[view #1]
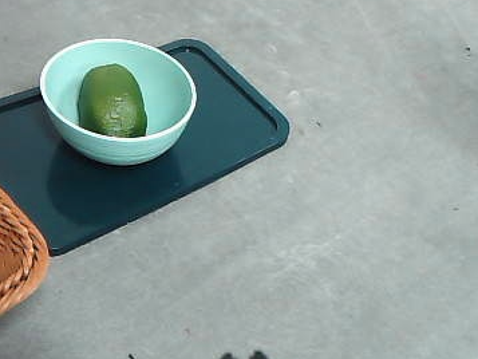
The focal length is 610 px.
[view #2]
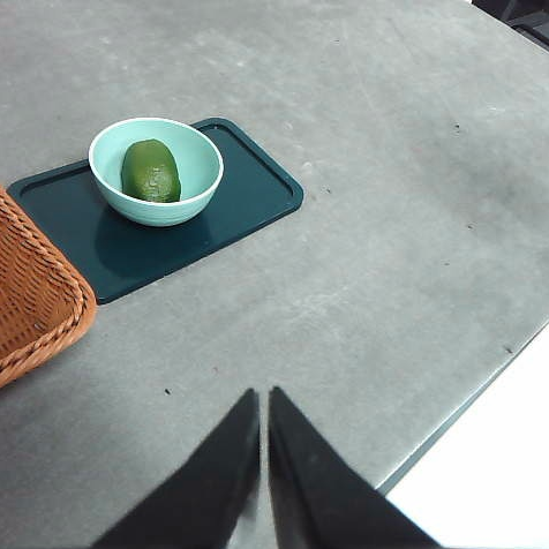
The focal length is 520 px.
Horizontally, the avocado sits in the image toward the left.
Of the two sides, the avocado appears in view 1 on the left.
